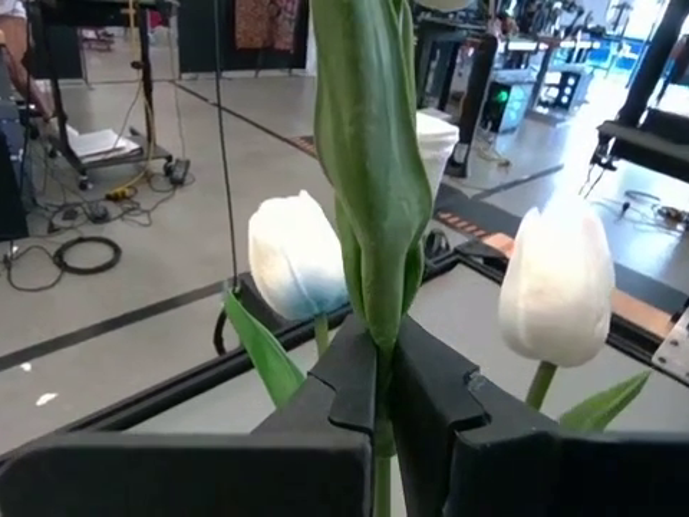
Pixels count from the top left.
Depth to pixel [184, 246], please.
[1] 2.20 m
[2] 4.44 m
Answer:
1
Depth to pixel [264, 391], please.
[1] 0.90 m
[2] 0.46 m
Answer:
2
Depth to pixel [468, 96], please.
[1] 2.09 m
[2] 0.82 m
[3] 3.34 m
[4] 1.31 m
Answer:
3
